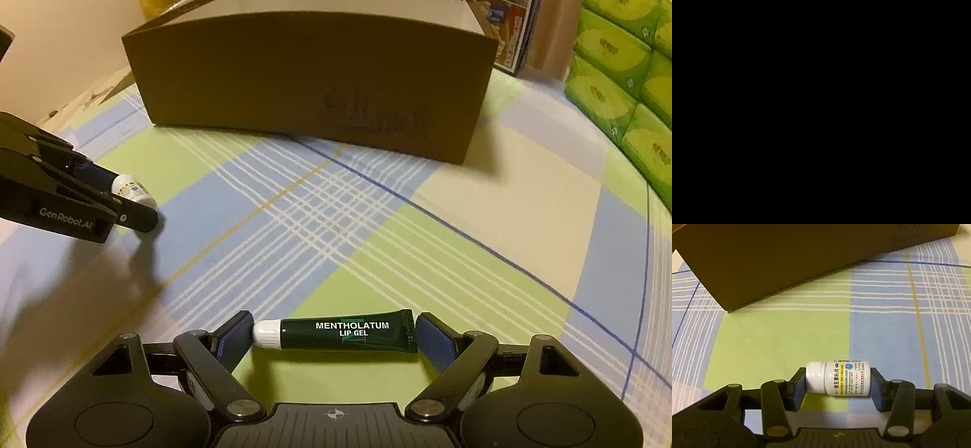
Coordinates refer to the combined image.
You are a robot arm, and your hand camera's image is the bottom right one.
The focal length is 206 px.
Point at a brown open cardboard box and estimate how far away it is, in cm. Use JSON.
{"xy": [820, 237], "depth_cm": 18.4}
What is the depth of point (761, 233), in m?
0.154
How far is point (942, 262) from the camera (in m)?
0.233
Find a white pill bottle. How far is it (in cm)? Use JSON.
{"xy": [839, 378], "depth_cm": 13.6}
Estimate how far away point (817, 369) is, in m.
0.139
